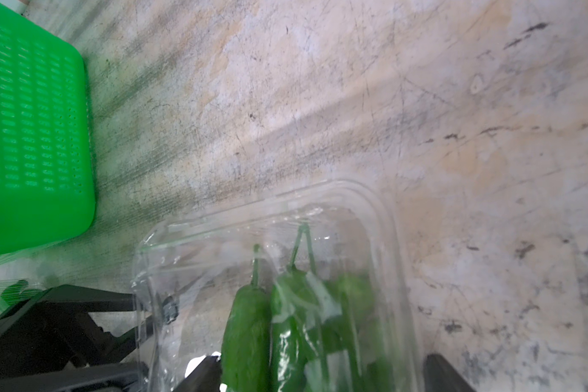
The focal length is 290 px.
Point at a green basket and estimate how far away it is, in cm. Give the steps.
Location: (6, 145)
Edge pixels: (8, 9), (8, 252)
Size in the image = 252 - 9 = 243 px
Physical size ≈ 20.6 cm
Depth = focal length · physical size / size in the image = 290 · 20.6 / 243 = 24.6 cm
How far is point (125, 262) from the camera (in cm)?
27.7
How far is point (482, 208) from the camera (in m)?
0.124
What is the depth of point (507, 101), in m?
0.119
